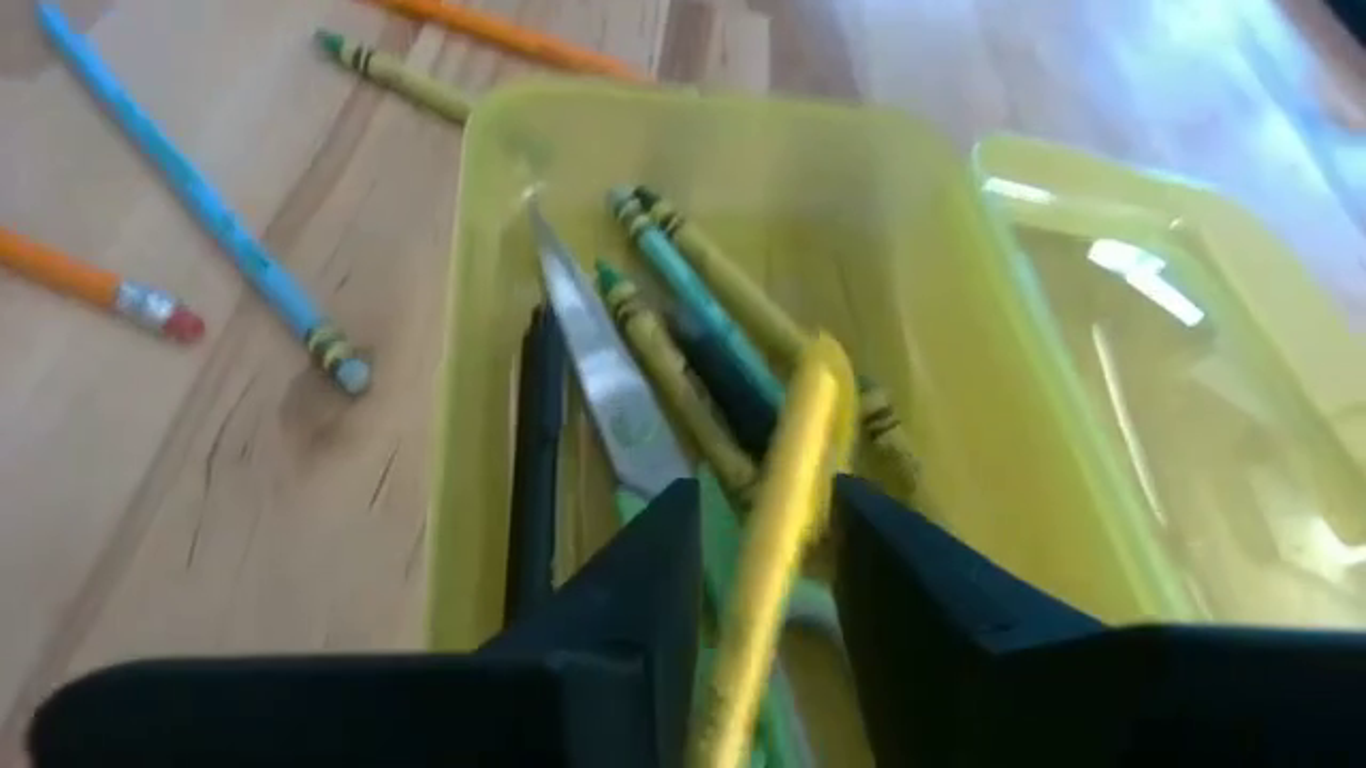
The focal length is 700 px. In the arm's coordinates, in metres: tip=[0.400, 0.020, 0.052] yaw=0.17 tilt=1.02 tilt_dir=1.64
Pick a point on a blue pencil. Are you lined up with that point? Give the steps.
Blue pencil: pixel (325, 340)
Where the gripper would land, going straight down: (699, 630)
Offset right in the image ≈ -0.099 m
Offset up in the image ≈ 0.064 m
Image right, in the arm's axes = (cos(yaw), sin(yaw)) = (cos(0.17), sin(0.17)) = (0.986, 0.169)
Image up, in the arm's axes = (-sin(yaw), cos(yaw)) = (-0.169, 0.986)
Move = offset right × image right + offset up × image up = -0.099 × (0.986, 0.169) + 0.064 × (-0.169, 0.986) = (-0.108, 0.046) m
New position = tip + move = (0.400, 0.020) + (-0.108, 0.046) = (0.292, 0.066) m
Length of the move = √((-0.108)² + 0.046²) = 0.117 m
Lined up (within 0.02 m)? 0.117 ≥ 0.02, so no
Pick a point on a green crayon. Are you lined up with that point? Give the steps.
Green crayon: pixel (372, 62)
Where the gripper would land, going straight down: (699, 630)
Offset right in the image ≈ -0.117 m
Offset up in the image ≈ 0.178 m
Image right, in the arm's axes = (cos(yaw), sin(yaw)) = (cos(0.17), sin(0.17)) = (0.986, 0.169)
Image up, in the arm's axes = (-sin(yaw), cos(yaw)) = (-0.169, 0.986)
Move = offset right × image right + offset up × image up = -0.117 × (0.986, 0.169) + 0.178 × (-0.169, 0.986) = (-0.145, 0.156) m
New position = tip + move = (0.400, 0.020) + (-0.145, 0.156) = (0.255, 0.176) m
Length of the move = √((-0.145)² + 0.156²) = 0.213 m
Lined up (within 0.02 m)? 0.213 ≥ 0.02, so no
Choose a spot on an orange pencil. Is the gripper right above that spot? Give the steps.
Orange pencil: pixel (45, 265)
Where the gripper would land, going straight down: (699, 630)
Offset right in the image ≈ -0.168 m
Offset up in the image ≈ 0.077 m
Image right, in the arm's axes = (cos(yaw), sin(yaw)) = (cos(0.17), sin(0.17)) = (0.986, 0.169)
Image up, in the arm's axes = (-sin(yaw), cos(yaw)) = (-0.169, 0.986)
Move = offset right × image right + offset up × image up = -0.168 × (0.986, 0.169) + 0.077 × (-0.169, 0.986) = (-0.179, 0.048) m
New position = tip + move = (0.400, 0.020) + (-0.179, 0.048) = (0.221, 0.068) m
Length of the move = √((-0.179)² + 0.048²) = 0.185 m
Lined up (within 0.02 m)? 0.185 ≥ 0.02, so no
